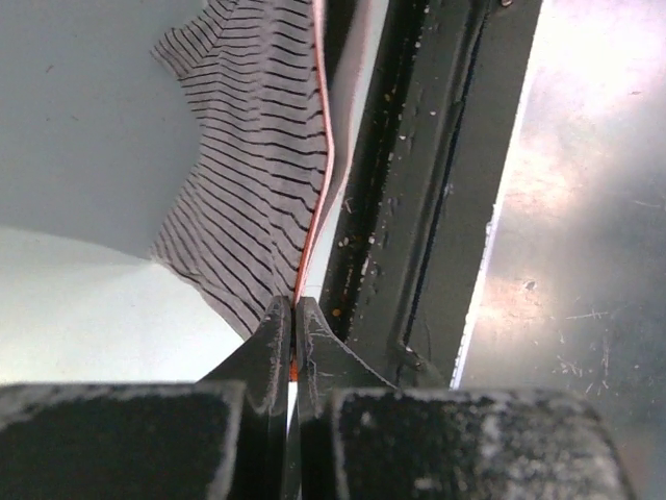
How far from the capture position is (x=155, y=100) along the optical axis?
13.11 inches

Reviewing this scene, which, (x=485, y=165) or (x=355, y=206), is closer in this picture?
(x=355, y=206)

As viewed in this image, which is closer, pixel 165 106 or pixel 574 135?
pixel 165 106

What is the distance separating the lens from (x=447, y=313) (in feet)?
1.43

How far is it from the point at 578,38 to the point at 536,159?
0.13 meters

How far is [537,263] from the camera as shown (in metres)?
0.47

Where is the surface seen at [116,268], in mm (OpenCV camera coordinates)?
(-167, 14, 332)

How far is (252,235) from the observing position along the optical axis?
17.1cm

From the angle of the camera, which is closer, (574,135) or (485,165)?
(485,165)

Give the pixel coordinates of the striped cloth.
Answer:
(252, 188)

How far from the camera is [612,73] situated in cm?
48.6

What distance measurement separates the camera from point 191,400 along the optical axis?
0.03m

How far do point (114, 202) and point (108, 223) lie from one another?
1.7cm

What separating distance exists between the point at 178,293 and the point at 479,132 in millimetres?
310

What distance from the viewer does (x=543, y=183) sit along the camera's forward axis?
46.5 centimetres

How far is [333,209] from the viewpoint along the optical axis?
0.39m

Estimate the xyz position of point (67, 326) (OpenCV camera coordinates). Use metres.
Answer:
(-0.201, 0.058, 0.323)

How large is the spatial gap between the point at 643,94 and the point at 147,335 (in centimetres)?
55.8
